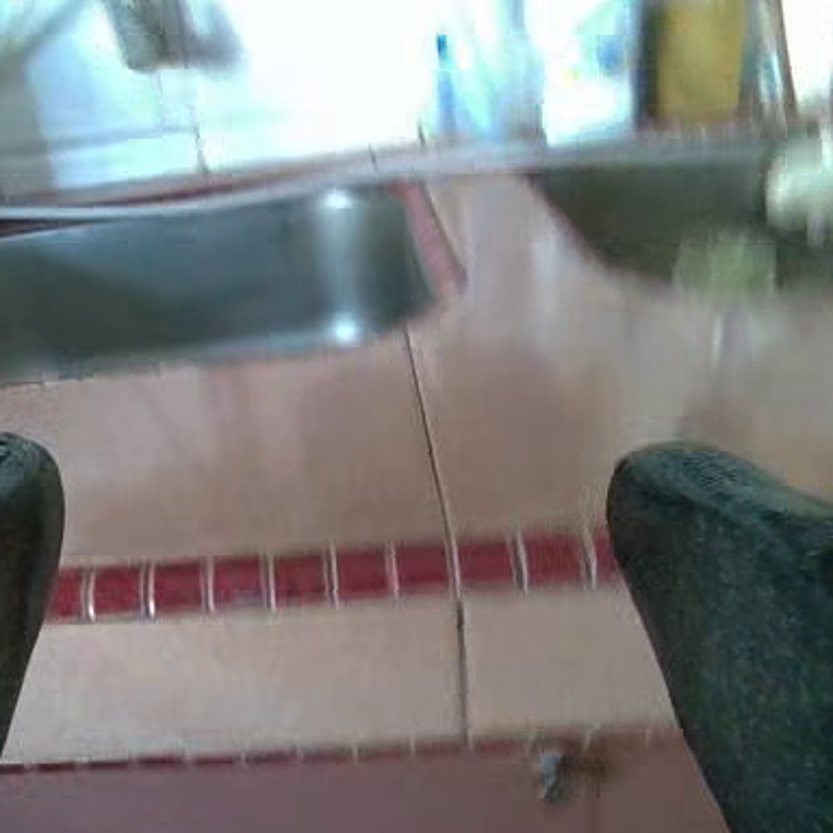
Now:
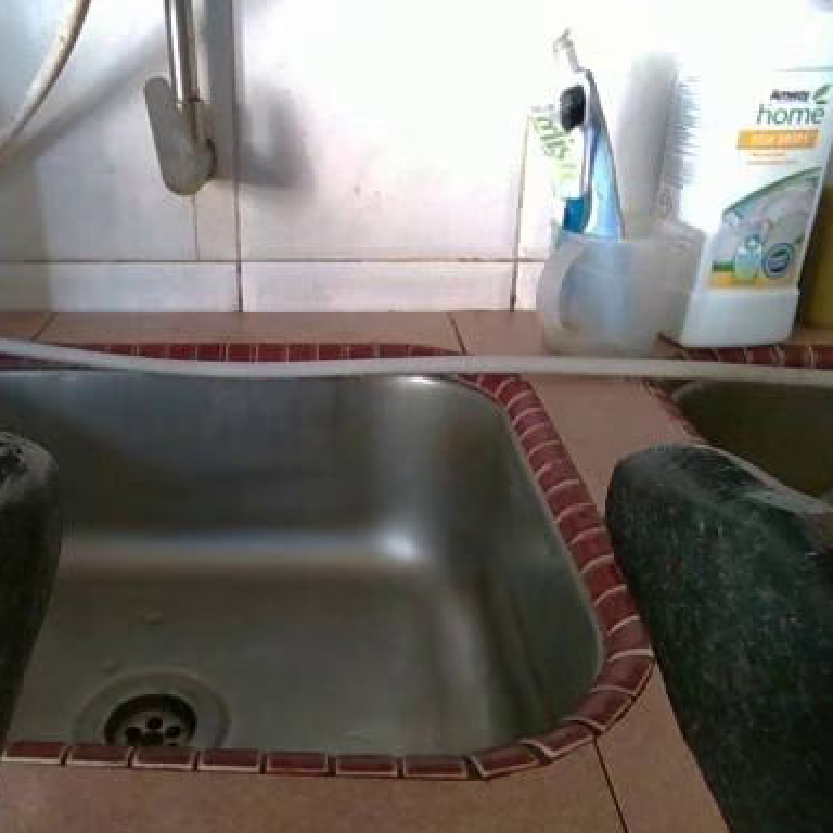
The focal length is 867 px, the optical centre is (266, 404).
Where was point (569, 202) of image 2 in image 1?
[440, 41]
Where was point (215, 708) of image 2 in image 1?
hidden
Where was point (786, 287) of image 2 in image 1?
[619, 84]
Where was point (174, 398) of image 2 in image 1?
[156, 237]
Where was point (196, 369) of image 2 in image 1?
[169, 209]
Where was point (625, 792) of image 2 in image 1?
[415, 355]
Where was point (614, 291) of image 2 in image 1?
[484, 107]
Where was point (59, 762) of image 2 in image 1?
[77, 388]
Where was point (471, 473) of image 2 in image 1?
[386, 259]
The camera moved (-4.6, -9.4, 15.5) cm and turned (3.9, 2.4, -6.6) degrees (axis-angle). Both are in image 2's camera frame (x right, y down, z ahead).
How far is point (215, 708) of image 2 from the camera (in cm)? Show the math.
In image 1: hidden, so can't triangulate
Estimated depth ~ 48.4 cm
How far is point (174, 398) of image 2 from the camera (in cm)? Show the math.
In image 1: (156, 237)
Lens distortion: small
Without the rotation = (156, 237) rotated by (-3.9, -2.4, 6.6) degrees = (137, 283)
Shift in y = 283 - 398 = -115 px
Pixels from centre = 283 - 404 = -121 px
Depth = (focal length * move down - pixels from centre * move ahead) / shift = (867 * (-9.4) - (-121) * 15.5) / (-115) = (-8149.8 - (-1875.5)) / (-115) = -6274.3 / (-115) = 54.6 cm
